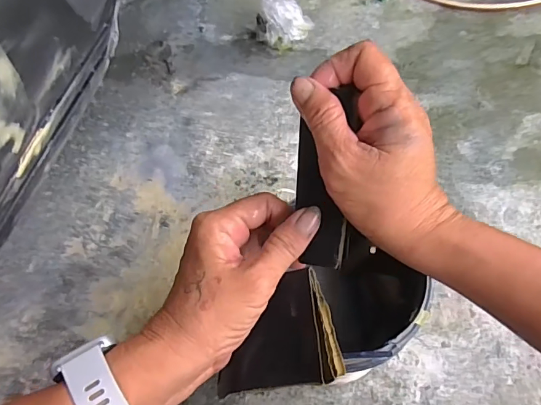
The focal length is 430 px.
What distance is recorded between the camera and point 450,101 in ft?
3.103

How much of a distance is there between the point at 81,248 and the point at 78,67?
529mm

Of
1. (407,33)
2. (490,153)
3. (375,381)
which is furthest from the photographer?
(407,33)

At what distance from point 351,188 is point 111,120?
839 millimetres

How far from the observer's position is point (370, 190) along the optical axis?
244 mm

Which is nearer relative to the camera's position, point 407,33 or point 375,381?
point 375,381

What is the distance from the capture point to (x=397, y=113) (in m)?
0.242

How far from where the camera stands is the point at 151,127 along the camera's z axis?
95.5 cm

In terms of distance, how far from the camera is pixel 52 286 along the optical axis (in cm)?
76.1

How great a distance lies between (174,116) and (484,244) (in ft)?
2.712

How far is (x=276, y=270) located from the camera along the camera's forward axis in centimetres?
26.7

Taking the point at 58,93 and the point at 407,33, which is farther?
the point at 407,33

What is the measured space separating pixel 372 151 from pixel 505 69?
3.049 feet

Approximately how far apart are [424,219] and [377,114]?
0.218 ft

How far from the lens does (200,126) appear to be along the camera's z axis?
0.955 metres

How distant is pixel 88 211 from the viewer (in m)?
0.851

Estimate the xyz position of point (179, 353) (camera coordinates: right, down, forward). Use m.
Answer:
(-0.052, 0.087, 0.245)

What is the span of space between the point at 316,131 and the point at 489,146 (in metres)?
0.751

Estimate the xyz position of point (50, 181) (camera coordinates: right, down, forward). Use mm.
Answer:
(-437, -39, 876)

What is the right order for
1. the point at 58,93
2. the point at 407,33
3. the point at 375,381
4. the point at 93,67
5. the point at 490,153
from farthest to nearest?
1. the point at 407,33
2. the point at 490,153
3. the point at 375,381
4. the point at 93,67
5. the point at 58,93

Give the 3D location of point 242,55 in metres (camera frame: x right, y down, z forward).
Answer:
(-0.068, -0.351, 1.066)

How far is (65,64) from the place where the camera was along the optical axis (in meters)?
0.325

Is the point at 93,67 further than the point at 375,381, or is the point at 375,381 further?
the point at 375,381
